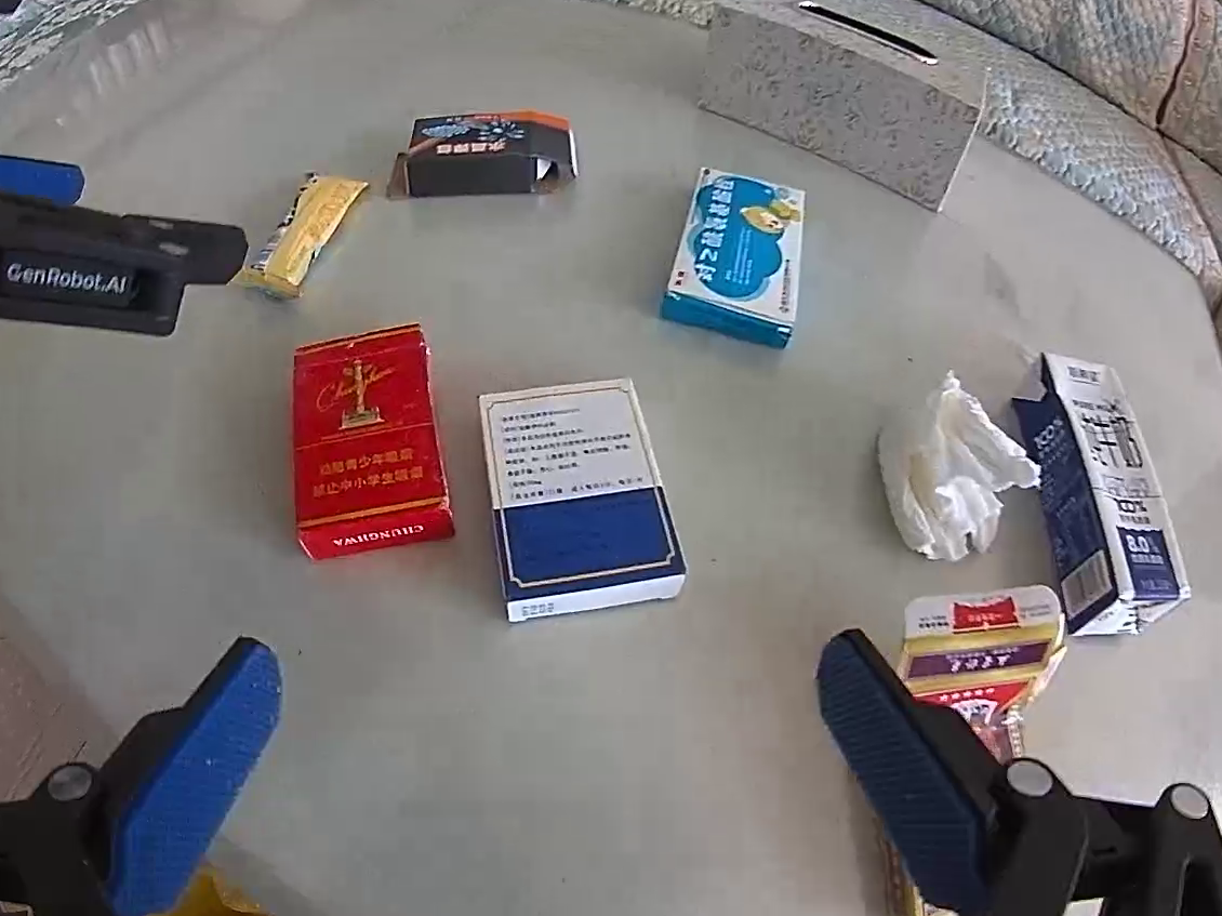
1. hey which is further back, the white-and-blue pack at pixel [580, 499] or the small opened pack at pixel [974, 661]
Comparing how far the white-and-blue pack at pixel [580, 499] and the small opened pack at pixel [974, 661] are from the camera, the farther is the white-and-blue pack.
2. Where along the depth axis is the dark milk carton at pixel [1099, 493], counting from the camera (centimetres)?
The camera sees the dark milk carton at pixel [1099, 493] at a depth of 20.9 cm.
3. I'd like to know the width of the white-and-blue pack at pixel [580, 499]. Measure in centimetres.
The true width of the white-and-blue pack at pixel [580, 499] is 6.0 cm.
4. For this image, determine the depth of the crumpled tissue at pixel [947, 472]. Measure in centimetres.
The crumpled tissue at pixel [947, 472] lies at roughly 22.0 cm from the camera.
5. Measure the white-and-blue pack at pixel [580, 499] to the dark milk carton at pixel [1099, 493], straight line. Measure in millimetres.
distance from the white-and-blue pack at pixel [580, 499] to the dark milk carton at pixel [1099, 493] is roughly 221 mm
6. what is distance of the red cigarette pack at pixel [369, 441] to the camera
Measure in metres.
Measured from the camera, the red cigarette pack at pixel [369, 441] is 0.237 m away.
